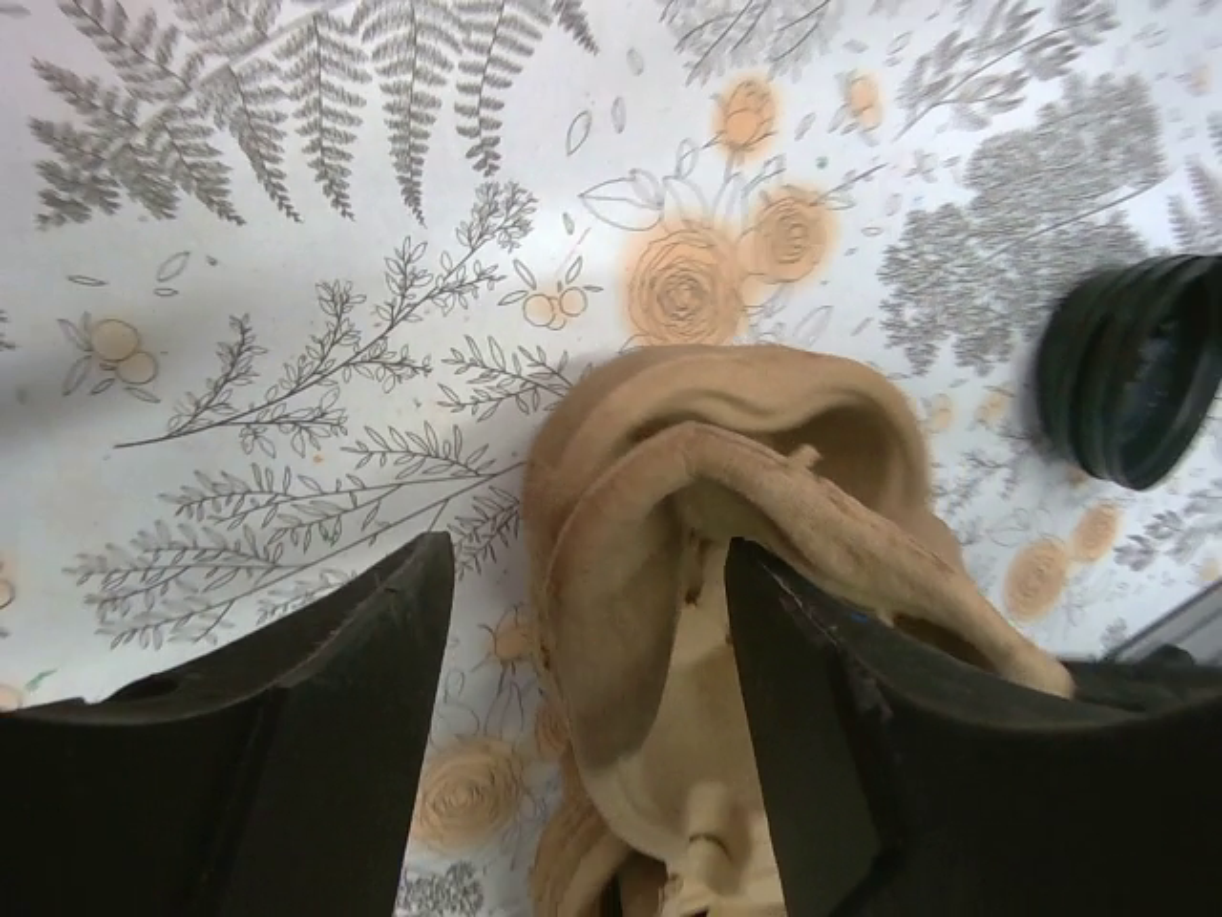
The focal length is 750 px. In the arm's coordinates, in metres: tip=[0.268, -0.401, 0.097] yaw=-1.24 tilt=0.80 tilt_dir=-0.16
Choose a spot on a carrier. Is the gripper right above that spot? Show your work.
Carrier: pixel (764, 535)
Going straight down, the gripper lands at: (589, 556)
Offset right in the image ≈ 0.029 m
Offset up in the image ≈ 0.005 m
Image right, in the arm's axes = (cos(yaw), sin(yaw)) = (cos(-1.24), sin(-1.24)) = (0.325, -0.946)
Image up, in the arm's axes = (-sin(yaw), cos(yaw)) = (0.946, 0.325)
Move = offset right × image right + offset up × image up = 0.029 × (0.325, -0.946) + 0.005 × (0.946, 0.325) = (0.014, -0.026) m
Target = tip + move = (0.268, -0.401) + (0.014, -0.026) = (0.282, -0.427) m
Length of the move = √(0.014² + (-0.026)²) = 0.030 m
Lined up (within 0.02 m)? 0.030 ≥ 0.02, so no
